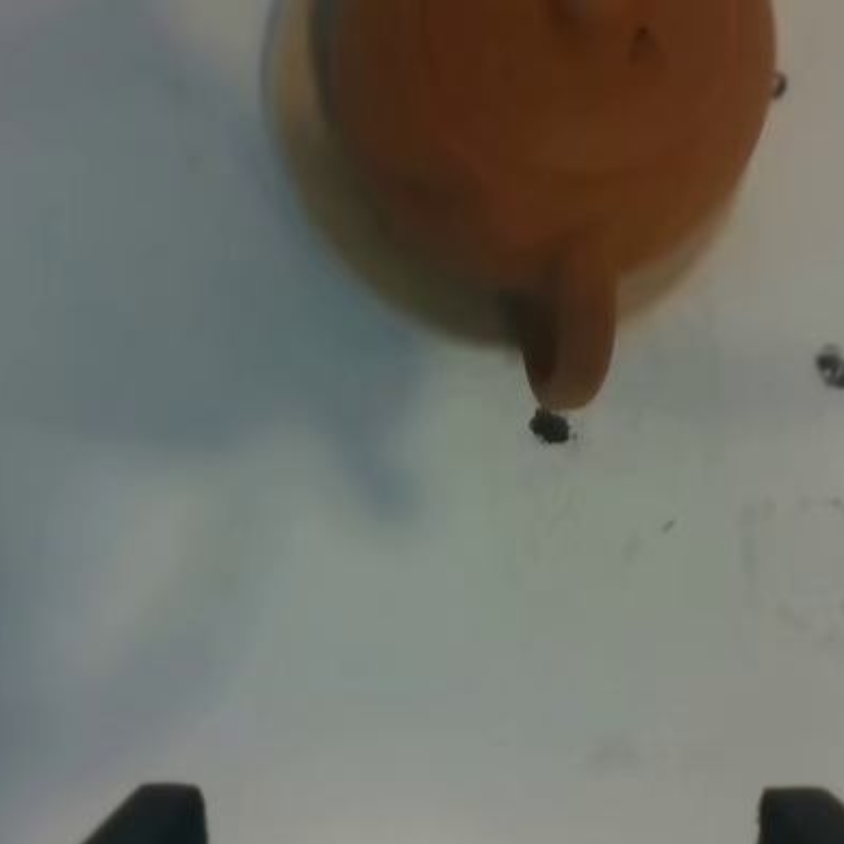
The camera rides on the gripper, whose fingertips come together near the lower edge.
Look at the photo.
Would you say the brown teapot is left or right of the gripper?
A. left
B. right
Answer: B.
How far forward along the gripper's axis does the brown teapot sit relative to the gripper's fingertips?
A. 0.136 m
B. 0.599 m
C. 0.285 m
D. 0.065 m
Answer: A.
